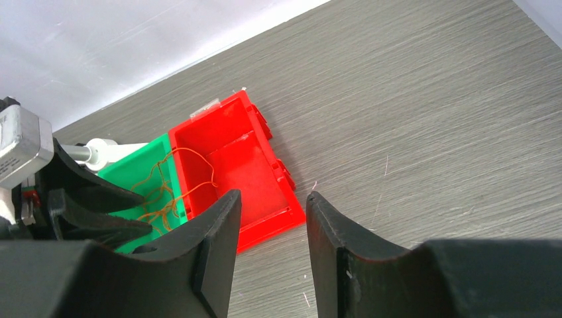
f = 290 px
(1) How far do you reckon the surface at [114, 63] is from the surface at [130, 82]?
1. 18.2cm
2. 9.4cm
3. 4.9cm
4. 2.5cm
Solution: 3
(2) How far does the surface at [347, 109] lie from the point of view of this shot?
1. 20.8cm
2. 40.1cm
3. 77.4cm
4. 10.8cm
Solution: 2
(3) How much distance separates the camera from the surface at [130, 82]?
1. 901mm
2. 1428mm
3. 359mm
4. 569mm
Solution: 4
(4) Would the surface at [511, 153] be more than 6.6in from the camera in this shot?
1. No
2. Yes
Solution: 2
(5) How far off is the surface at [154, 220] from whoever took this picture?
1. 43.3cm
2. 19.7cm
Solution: 1
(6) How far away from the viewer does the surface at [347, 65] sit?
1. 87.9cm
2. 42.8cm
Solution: 2
